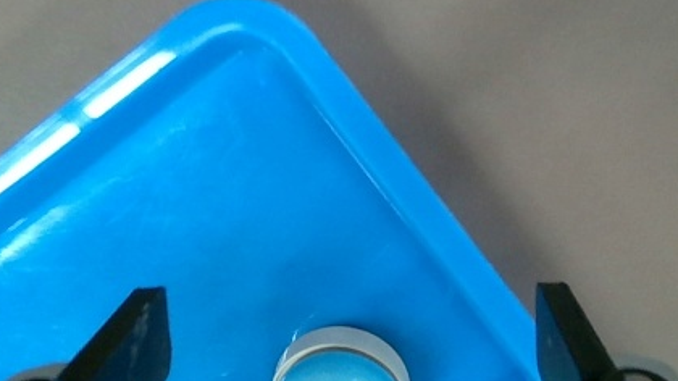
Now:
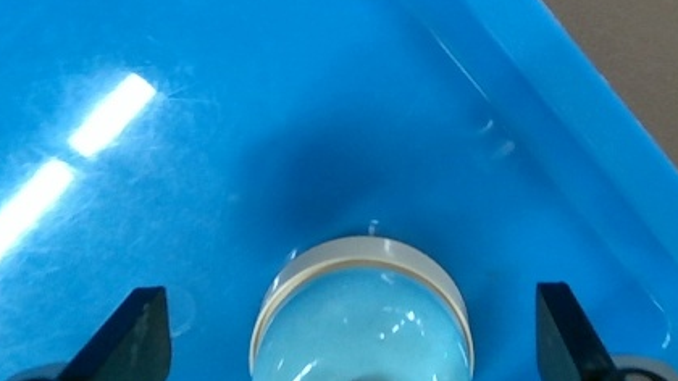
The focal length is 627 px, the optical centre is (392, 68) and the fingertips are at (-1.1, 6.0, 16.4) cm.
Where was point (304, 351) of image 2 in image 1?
out of view
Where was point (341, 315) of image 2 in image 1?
out of view
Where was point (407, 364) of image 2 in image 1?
out of view
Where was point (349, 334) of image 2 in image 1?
out of view
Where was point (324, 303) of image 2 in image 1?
[316, 372]
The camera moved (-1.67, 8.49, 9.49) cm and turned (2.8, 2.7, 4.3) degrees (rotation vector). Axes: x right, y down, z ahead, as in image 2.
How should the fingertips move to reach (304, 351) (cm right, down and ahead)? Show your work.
Match in image 1: out of view, so can't triangulate
Depth by eye ≈ 15.9 cm
Right of the camera = (x - centre x) · depth / focal length = (304 - 392) · 15.9 / 627 = -2.2 cm
Down from the camera = (y - centre y) · depth / focal length = (351 - 68) · 15.9 / 627 = 7.2 cm
From the fingertips = (right, down, depth) - fingertips = (-2.2, 7.2, 15.9) - (-1.1, 6.0, 16.4) = (-1.1, 1.2, -0.5) cm
Would the fingertips close on that exact spot? maybe
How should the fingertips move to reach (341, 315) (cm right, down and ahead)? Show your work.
Match in image 1: out of view, so can't triangulate
Depth by eye ≈ 16.1 cm
Right of the camera = (x - centre x) · depth / focal length = (341 - 392) · 16.1 / 627 = -1.3 cm
Down from the camera = (y - centre y) · depth / focal length = (315 - 68) · 16.1 / 627 = 6.3 cm
From the fingertips = (right, down, depth) - fingertips = (-1.3, 6.3, 16.1) - (-1.1, 6.0, 16.4) = (-0.2, 0.3, -0.3) cm
Would the fingertips close on that exact spot? yes
